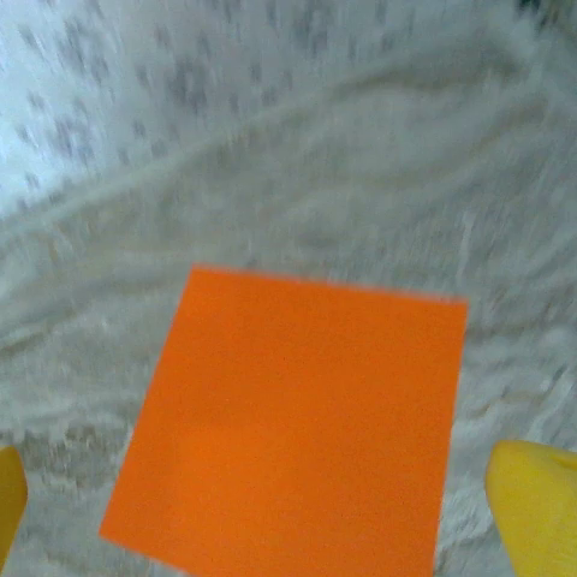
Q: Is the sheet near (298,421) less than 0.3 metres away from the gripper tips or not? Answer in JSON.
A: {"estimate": true}
